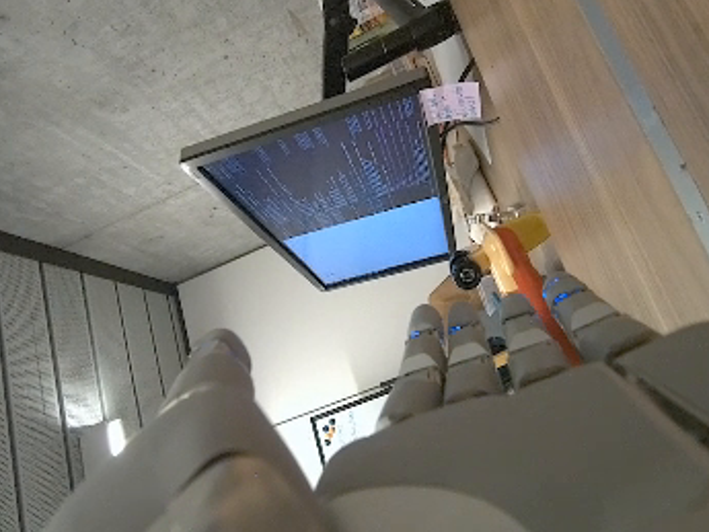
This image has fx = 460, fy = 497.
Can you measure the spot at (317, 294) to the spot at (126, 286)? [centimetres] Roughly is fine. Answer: ~96 centimetres
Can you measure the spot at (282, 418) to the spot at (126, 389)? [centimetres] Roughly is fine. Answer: ~75 centimetres
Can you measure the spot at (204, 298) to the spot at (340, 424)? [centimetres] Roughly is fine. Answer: ~112 centimetres
